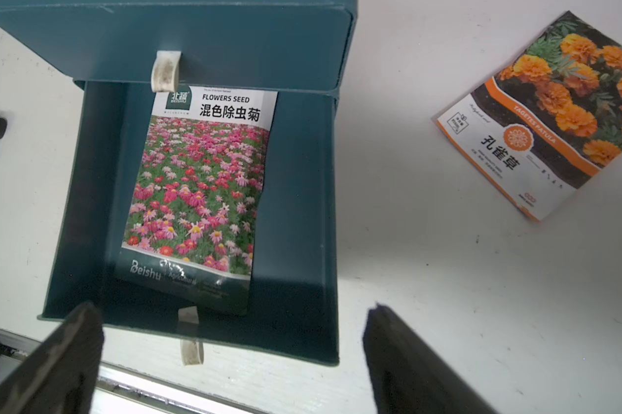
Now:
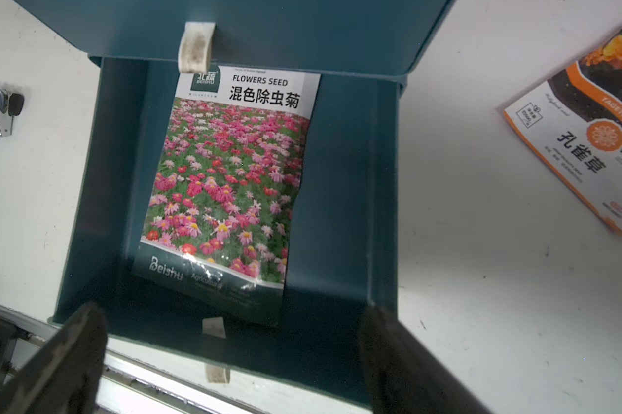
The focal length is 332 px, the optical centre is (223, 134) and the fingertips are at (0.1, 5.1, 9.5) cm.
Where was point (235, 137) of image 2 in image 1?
[205, 148]
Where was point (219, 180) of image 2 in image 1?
[192, 187]
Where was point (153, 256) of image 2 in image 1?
[133, 260]
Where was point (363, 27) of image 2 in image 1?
[293, 53]
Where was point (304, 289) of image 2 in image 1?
[269, 279]
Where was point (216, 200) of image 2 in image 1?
[190, 205]
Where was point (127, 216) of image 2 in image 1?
[108, 225]
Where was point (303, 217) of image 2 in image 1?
[266, 215]
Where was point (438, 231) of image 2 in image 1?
[386, 227]
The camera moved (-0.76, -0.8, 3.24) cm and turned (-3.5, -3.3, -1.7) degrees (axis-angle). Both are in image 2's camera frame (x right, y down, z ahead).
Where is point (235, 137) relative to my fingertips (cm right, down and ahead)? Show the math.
In image 1: (205, 148)
Lens distortion: small
Corrected for the turn = (205, 148) rotated by (3.5, 3.3, 1.7) degrees = (224, 127)
Disparity in x = 224 - 235 = -11 px
Pixels from centre = 224 - 223 = 1 px
Depth = (focal length * move right - pixels from centre * move ahead) / disparity = (332 * (-0.76) - 1 * 3.24) / (-11) = (-252.32 - 3.24) / (-11) = -255.56 / (-11) = 23.2 cm
Right of the camera = (x - centre x) * depth / focal length = (235 - 223) * 23.2 / 332 = 0.8 cm
Down from the camera = (y - centre y) * depth / focal length = (137 - 134) * 23.2 / 332 = 0.2 cm
Offset = (right, down, depth) - fingertips = (0.8, 0.2, 23.2) - (0.1, 5.1, 9.5) = (0.7, -4.9, 13.7) cm
Would the fingertips close on that exact spot? no
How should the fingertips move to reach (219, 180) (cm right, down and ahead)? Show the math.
In image 1: (192, 187)
Lens distortion: small, but non-square pixels can throw off triangulation
Estimated depth ~ 23.5 cm
Right of the camera ~ -0.3 cm
Down from the camera ~ 3.0 cm
Offset = (right, down, depth) - fingertips = (-0.3, 3.0, 23.5) - (0.1, 5.1, 9.5) = (-0.4, -2.1, 14.0) cm
Would the fingertips close on that exact spot? no
